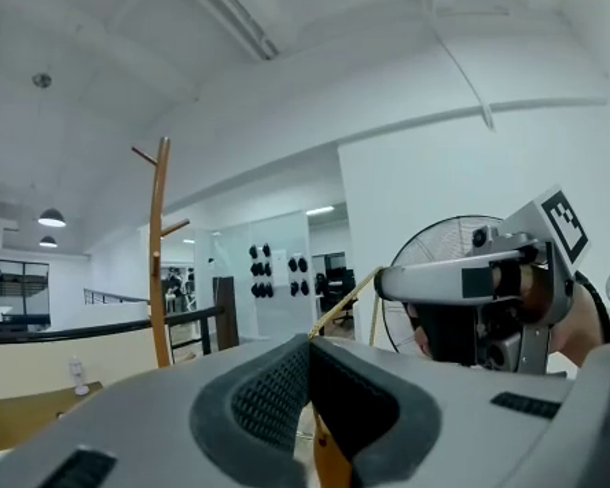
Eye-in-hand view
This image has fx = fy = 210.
What's the distance from my viewpoint to the spot at pixel (382,167)?
129 centimetres.
Identify whichever of the spot at pixel (271,270) and the spot at pixel (172,123) lies farther from the camera.
The spot at pixel (271,270), by depth.
I'd like to know which is nearer the camera: the spot at pixel (168,195) or the spot at pixel (327,80).
The spot at pixel (327,80) sits closer.
Find the distance between the spot at pixel (206,253) and the camera.
448 centimetres from the camera.
Give me the depth of the spot at pixel (177,175).
Somewhere near 219 centimetres.
Now find how far the spot at pixel (271,270) is from the spot at pixel (172,123).
Best guess: 300 centimetres.
